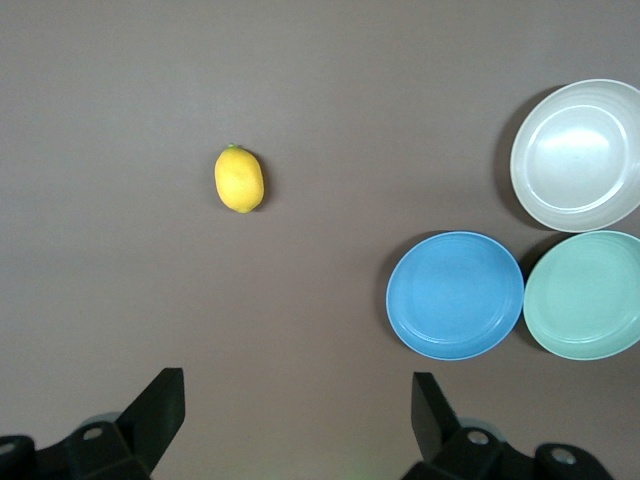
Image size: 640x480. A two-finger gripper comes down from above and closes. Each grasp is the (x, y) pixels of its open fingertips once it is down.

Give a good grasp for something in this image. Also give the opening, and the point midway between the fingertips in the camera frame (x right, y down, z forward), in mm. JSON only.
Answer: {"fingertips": [[212, 180], [270, 178]], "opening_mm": 80, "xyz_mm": [-111, -88, 527]}

